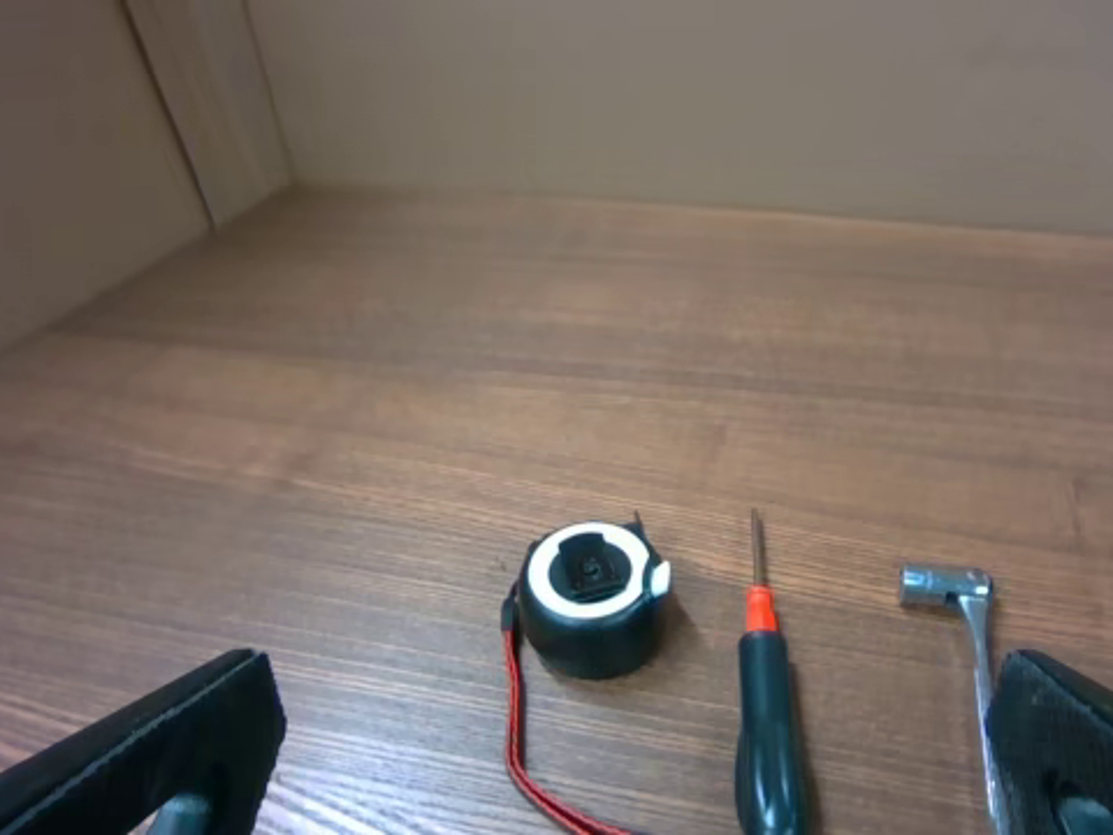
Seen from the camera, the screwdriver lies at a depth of 0.217 meters.
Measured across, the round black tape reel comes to 0.050 meters.
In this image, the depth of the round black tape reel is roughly 0.273 meters.
